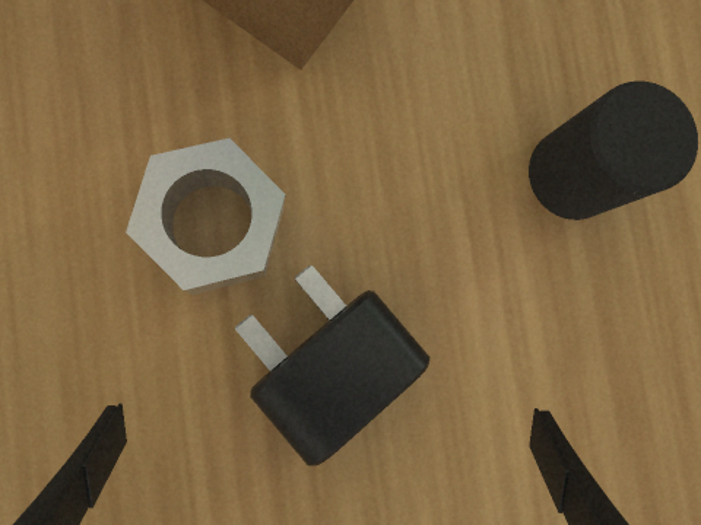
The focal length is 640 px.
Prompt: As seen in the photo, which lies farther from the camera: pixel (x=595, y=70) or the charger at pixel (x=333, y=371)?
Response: pixel (x=595, y=70)

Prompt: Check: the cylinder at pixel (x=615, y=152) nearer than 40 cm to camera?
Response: yes

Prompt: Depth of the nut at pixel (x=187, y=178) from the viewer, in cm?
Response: 18.0 cm

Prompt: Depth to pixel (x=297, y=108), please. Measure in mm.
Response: 202 mm

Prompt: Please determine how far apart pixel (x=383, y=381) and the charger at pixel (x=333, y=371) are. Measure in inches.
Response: 0.5 in

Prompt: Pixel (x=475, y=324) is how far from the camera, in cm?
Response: 20.2 cm

